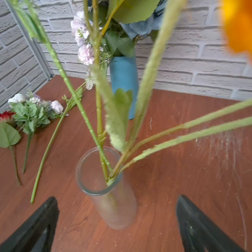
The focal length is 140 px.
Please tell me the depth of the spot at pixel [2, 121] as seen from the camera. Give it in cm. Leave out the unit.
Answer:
50.5
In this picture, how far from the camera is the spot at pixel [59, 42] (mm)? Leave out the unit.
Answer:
664
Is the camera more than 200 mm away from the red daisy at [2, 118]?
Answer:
Yes.
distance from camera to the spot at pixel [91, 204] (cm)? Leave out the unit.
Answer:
35.6
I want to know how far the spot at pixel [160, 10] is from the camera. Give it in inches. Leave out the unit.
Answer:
9.6
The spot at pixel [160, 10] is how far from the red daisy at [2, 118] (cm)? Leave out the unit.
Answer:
61.2
